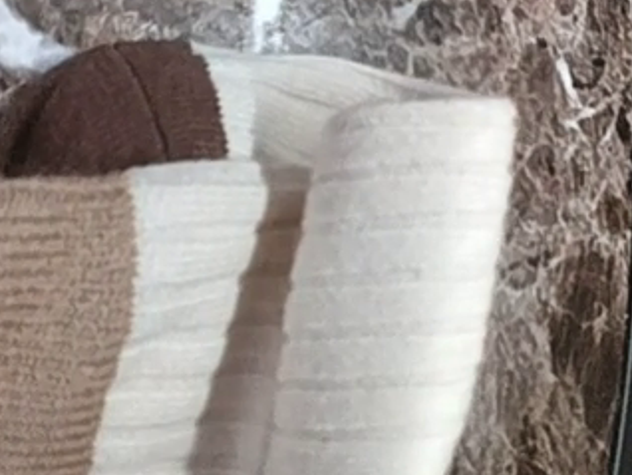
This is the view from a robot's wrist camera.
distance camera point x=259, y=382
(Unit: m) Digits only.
0.088

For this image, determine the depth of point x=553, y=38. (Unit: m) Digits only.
0.138

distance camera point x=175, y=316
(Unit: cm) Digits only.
7.8

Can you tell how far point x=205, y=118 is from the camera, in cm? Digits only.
8.1

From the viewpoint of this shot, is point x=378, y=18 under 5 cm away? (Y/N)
N

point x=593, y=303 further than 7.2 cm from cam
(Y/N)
Y

